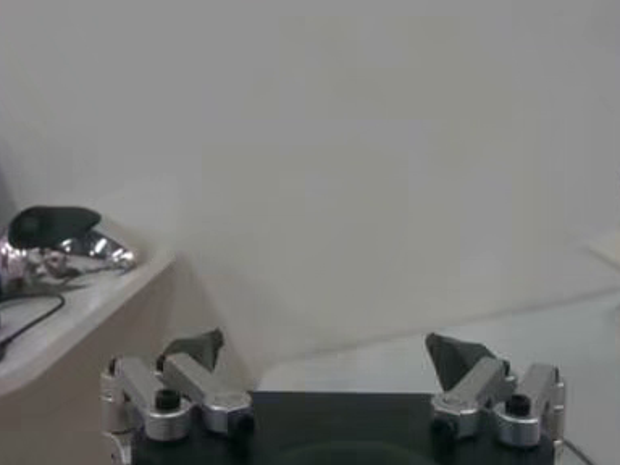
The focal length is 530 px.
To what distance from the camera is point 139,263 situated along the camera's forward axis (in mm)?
703

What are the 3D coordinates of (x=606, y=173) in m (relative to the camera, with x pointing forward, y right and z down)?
(0.650, 0.365, -0.073)

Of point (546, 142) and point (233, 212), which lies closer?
point (546, 142)

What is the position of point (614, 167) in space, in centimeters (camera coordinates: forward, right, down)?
(64.7, 37.4, -8.0)

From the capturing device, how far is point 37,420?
0.874 meters

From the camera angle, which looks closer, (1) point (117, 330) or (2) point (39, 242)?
(2) point (39, 242)

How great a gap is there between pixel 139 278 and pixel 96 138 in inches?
8.86

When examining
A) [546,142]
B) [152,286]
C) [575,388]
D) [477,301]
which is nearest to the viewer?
[575,388]

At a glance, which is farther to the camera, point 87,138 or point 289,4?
point 87,138

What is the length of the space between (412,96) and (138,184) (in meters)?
0.394

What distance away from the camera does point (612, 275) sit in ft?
2.227

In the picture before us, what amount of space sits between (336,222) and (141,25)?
367mm

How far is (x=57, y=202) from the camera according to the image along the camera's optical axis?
0.766 meters

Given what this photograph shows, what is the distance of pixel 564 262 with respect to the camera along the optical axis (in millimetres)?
685

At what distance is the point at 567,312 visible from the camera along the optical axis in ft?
2.184

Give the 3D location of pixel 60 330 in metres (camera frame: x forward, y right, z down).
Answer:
(0.510, -0.239, 0.093)

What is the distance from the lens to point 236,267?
2.482 feet

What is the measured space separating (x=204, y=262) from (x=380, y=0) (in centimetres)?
42.1

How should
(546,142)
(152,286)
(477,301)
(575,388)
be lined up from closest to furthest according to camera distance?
(575,388) < (546,142) < (477,301) < (152,286)

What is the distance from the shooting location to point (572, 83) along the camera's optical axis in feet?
2.063

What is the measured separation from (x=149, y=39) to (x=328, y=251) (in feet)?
1.211

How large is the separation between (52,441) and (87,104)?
55.7cm

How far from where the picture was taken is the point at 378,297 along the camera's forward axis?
28.98 inches
